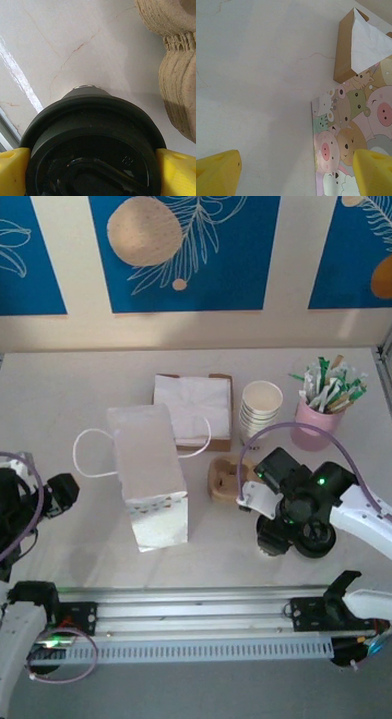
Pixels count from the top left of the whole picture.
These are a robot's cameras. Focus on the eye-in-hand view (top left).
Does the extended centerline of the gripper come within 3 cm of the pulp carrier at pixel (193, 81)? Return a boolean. false
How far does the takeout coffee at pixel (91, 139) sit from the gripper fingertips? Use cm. The gap is 2.3 cm.
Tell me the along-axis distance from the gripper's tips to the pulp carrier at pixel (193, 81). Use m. About 0.038 m, forward only.
